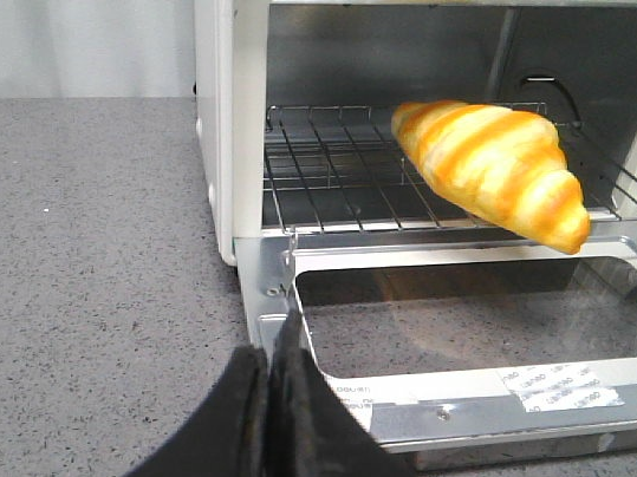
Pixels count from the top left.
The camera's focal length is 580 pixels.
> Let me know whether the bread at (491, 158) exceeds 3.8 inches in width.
Nope.
